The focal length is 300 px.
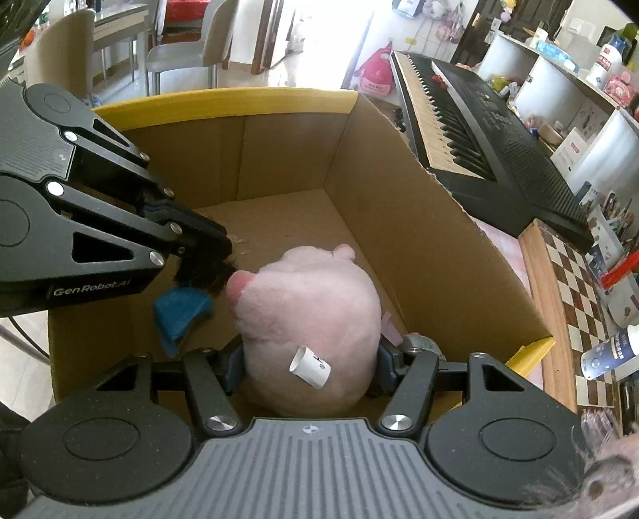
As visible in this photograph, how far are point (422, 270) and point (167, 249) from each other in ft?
0.550

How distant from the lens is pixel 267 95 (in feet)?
0.635

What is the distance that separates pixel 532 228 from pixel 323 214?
0.314 meters

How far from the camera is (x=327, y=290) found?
0.108 meters

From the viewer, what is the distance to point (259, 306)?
4.09 inches

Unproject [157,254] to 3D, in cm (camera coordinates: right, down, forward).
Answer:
(-6.0, -0.4, 10.8)

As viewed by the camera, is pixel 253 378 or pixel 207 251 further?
pixel 207 251

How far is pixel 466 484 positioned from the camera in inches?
1.40

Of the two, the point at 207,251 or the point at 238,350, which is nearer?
the point at 238,350

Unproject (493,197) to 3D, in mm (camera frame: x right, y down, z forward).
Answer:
(270, -101, 370)

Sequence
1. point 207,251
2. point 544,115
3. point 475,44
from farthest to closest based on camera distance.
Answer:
point 475,44, point 544,115, point 207,251

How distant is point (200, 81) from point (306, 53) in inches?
61.02

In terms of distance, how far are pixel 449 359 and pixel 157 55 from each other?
1994 millimetres

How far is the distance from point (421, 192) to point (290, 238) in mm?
126

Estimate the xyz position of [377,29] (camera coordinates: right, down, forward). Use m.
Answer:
(0.525, -1.808, 1.710)

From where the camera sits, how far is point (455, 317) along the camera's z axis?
0.598ft

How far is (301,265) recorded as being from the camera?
0.121m

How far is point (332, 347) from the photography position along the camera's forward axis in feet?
0.335

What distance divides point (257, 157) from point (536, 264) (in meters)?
0.369

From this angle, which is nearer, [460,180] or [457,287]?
[457,287]

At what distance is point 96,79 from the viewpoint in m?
1.654

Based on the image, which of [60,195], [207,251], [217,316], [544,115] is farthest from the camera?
[544,115]

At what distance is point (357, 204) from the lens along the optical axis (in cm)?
26.5
